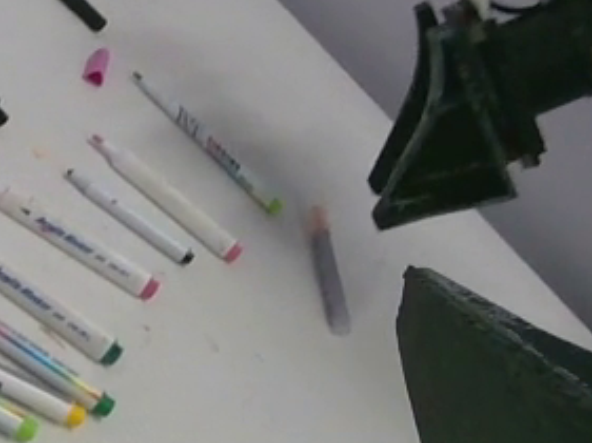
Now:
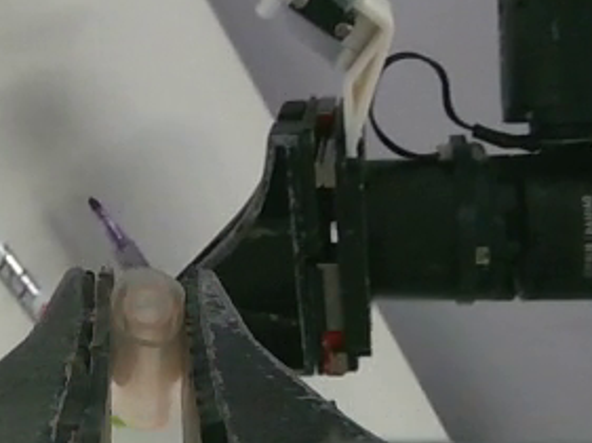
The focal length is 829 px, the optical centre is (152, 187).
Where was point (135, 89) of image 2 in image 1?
[249, 53]
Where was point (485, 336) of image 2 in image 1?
[572, 214]
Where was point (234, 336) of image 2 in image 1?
on the gripper
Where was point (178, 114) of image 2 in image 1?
[282, 69]
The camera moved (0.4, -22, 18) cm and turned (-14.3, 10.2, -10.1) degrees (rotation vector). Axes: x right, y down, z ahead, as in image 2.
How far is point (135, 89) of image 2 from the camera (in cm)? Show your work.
Match in image 1: (249, 53)
Lens distortion: small
Corrected for the turn = (249, 53) rotated by (14.3, -10.2, 10.1) degrees = (145, -163)
Shift in y = -163 - 89 = -252 px
Pixels from centre = -163 - 187 = -350 px
Depth = (focal length × move down - pixels from centre × move ahead) / shift = (829 × (-22) - (-350) × 18) / (-252) = (-18238 - (-6300)) / (-252) = -11938 / (-252) = 47.4 cm
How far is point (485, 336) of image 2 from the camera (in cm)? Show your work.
Match in image 1: (572, 214)
Lens distortion: small
Corrected for the turn = (572, 214) rotated by (14.3, -10.2, 10.1) degrees = (412, 68)
Shift in y = 68 - 336 = -268 px
Pixels from centre = 68 - 187 = -119 px
Depth = (focal length × move down - pixels from centre × move ahead) / shift = (829 × (-22) - (-119) × 18) / (-268) = (-18238 - (-2142)) / (-268) = -16096 / (-268) = 60.1 cm
